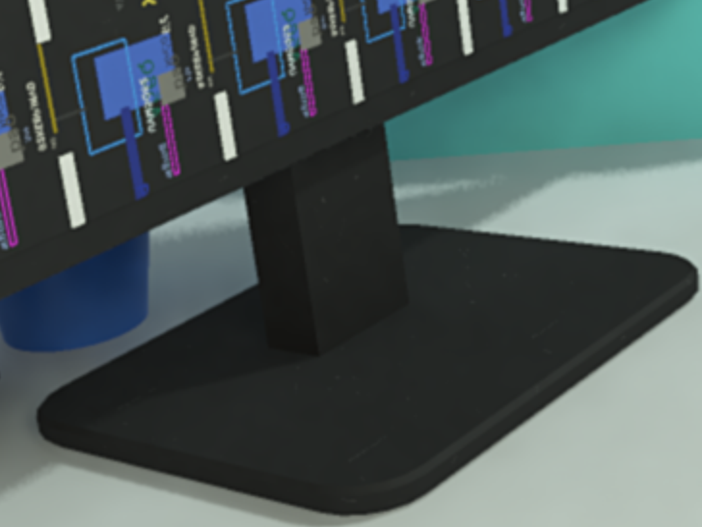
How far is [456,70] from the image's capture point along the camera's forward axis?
0.68 meters

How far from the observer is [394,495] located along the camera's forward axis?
0.55 metres

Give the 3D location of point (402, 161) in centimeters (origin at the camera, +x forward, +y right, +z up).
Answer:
(91.3, 2.6, 5.3)

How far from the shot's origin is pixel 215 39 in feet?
1.88

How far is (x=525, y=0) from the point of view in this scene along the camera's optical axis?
0.71 m

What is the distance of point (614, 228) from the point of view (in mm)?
768

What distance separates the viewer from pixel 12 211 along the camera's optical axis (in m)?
0.52

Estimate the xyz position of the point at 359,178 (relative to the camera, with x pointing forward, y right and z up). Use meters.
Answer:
(0.655, 0.003, 0.031)

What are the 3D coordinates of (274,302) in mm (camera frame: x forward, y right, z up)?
(653, -28, -14)

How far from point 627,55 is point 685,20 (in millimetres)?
33

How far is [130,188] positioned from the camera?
55.1cm

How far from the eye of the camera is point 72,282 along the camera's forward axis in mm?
705

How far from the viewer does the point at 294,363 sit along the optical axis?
0.65 metres
